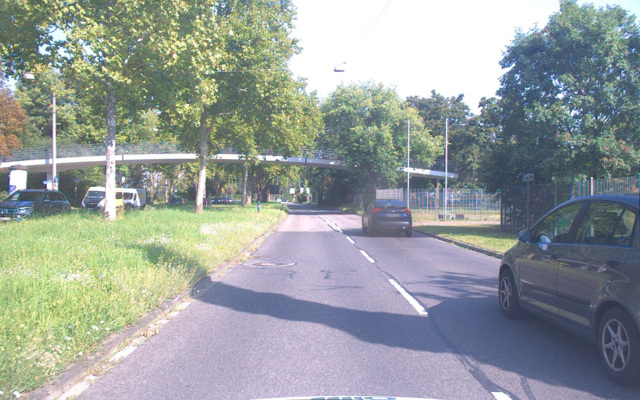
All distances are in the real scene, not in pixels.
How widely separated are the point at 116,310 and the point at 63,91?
6969cm

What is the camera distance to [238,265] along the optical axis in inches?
489

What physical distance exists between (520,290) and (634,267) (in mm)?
2412

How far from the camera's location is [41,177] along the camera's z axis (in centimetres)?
6123

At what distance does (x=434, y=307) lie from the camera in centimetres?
753

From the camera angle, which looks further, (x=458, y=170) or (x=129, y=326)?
(x=458, y=170)

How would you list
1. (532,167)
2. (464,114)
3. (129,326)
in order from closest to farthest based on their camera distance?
(129,326) → (532,167) → (464,114)

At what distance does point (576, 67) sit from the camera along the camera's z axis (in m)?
18.9

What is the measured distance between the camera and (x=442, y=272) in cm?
1126

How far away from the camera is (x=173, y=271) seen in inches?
338

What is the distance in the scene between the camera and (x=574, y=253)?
217 inches

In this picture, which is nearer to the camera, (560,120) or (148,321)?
(148,321)

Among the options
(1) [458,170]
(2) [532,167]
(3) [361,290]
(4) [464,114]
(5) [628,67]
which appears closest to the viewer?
(3) [361,290]

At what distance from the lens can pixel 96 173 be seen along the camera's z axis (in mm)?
66797

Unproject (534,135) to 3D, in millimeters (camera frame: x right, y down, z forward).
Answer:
(7581, -2120, 19479)

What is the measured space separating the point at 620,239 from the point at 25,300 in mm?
5657

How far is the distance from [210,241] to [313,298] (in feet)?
21.0

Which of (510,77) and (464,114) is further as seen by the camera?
(464,114)

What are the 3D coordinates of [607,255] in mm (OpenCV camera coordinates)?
(2544, 502, 4848)

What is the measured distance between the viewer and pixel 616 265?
470cm

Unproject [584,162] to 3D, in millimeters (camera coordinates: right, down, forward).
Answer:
(9973, -1255, 20668)

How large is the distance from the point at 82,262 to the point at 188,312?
69.5 inches

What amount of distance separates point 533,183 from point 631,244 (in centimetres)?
1917
